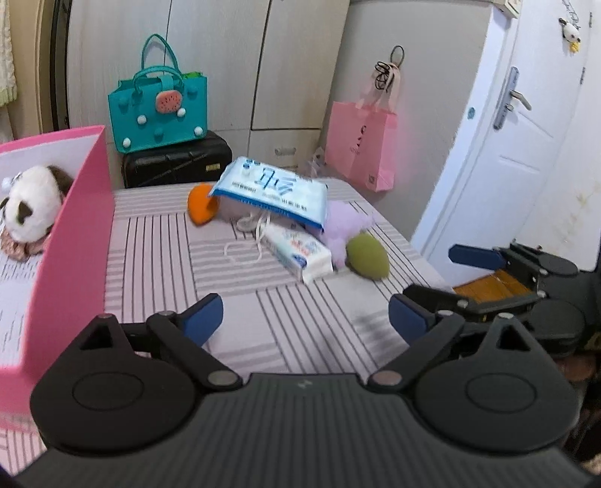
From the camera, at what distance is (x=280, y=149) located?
1.194m

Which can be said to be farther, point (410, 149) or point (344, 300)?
point (410, 149)

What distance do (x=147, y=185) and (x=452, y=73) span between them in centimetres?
94.6

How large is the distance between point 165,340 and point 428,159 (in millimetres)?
840

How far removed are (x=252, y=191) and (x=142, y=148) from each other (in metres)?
0.644

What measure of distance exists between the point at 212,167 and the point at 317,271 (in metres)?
0.674

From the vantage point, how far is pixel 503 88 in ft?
1.959

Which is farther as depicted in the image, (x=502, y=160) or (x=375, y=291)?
(x=502, y=160)

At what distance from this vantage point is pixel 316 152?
123.4 centimetres

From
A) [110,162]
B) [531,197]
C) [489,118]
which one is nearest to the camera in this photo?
[489,118]

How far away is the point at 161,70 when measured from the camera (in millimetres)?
516

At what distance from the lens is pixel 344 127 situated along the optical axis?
970mm

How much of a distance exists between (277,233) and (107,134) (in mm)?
863

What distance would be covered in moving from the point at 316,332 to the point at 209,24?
97.5cm

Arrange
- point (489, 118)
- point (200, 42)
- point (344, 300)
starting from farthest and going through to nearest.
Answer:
1. point (200, 42)
2. point (489, 118)
3. point (344, 300)

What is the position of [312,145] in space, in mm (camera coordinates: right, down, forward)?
(44, -402, 1267)

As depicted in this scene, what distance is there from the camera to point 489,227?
104.4 centimetres

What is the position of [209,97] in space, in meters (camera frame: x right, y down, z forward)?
(-0.337, -0.486, 0.891)

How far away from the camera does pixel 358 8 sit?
88.5 centimetres

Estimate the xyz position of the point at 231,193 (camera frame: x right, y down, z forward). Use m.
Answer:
(-0.073, -0.039, 0.276)

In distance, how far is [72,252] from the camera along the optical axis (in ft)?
0.455

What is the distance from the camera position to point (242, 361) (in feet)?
0.642

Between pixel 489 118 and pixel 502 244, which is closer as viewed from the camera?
pixel 489 118
